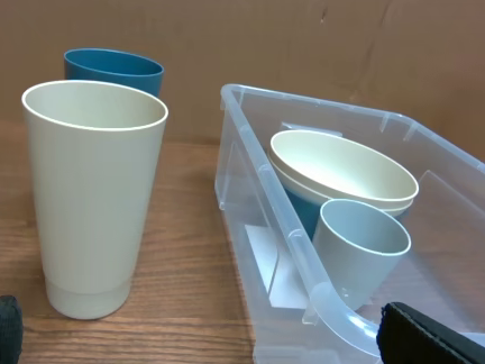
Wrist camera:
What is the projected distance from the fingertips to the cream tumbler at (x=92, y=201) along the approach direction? Looks like 0.124 metres.
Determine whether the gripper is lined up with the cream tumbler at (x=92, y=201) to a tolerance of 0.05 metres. No.
